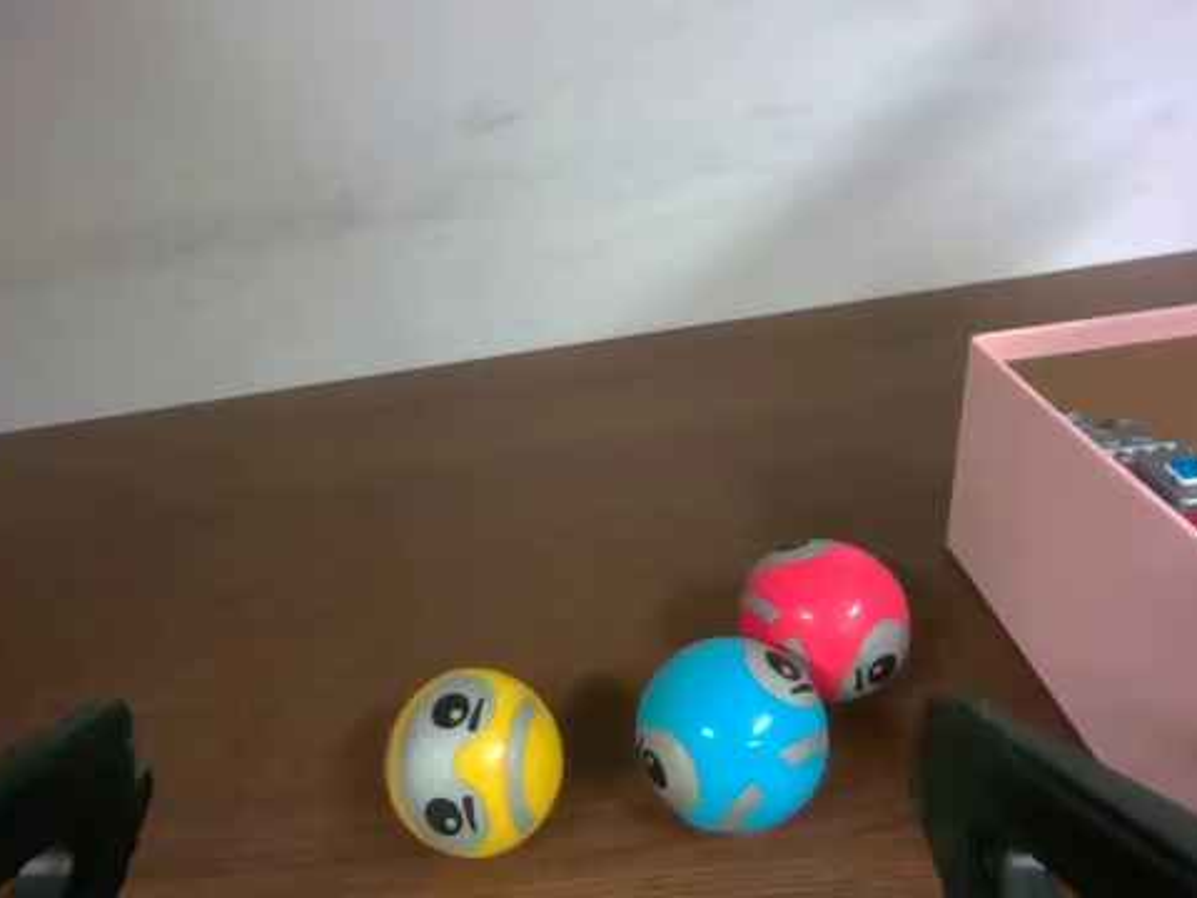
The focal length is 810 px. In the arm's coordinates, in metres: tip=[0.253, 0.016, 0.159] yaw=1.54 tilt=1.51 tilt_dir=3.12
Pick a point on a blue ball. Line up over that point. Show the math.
Blue ball: at (729, 734)
Going straight down, the gripper lands: below the image
Gap right in the image: about 0.038 m
Gap up in the image: about 0.096 m
Image right, in the arm's axes = (cos(yaw), sin(yaw)) = (cos(1.54), sin(1.54)) = (0.031, 1.000)
Image up, in the arm's axes = (-sin(yaw), cos(yaw)) = (-1.000, 0.031)
Move = gap right * image right + gap up * image up = 0.038 * (0.031, 1.000) + 0.096 * (-1.000, 0.031) = (-0.095, 0.041) m
Target = tip + move = (0.253, 0.016) + (-0.095, 0.041) = (0.158, 0.057) m
Distance to move = sqrt((-0.095)^2 + 0.041^2) = 0.103 m
Lined up before moving (within 0.02 m)? 0.103 >= 0.02, so no
